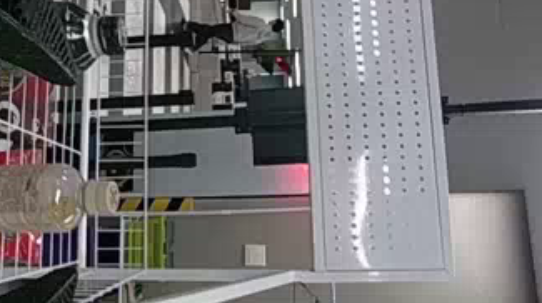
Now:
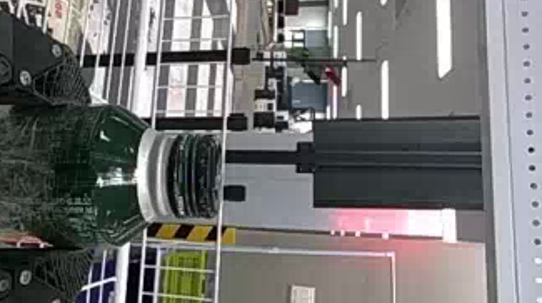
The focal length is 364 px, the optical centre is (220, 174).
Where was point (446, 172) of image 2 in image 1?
hidden
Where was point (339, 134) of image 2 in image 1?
[271, 100]
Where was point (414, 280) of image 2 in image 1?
hidden
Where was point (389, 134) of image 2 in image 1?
hidden
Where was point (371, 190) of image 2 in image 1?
[299, 145]
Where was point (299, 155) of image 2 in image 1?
[236, 118]
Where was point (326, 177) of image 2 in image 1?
[262, 137]
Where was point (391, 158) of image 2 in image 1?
hidden
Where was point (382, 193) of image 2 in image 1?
hidden
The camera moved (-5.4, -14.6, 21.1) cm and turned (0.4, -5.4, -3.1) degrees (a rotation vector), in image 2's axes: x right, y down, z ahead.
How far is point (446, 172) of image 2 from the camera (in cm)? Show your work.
Match in image 1: hidden, so can't triangulate
Depth ≈ 124.9 cm
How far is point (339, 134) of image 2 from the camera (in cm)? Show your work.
Match in image 1: (271, 100)
Lens distortion: small
With the camera's turn undone = (271, 100) rotated by (-0.4, 5.4, 3.1) degrees = (310, 105)
Disparity in x = 310 - 339 = -29 px
Pixels from centre = 310 - 220 = 90 px
Depth = (focal length × move right - pixels from centre × move ahead) / disparity = (364 × (-5.4) - 90 × 21.1) / (-29) = (-1965.6 - 1899) / (-29) = -3864.6 / (-29) = 133.3 cm
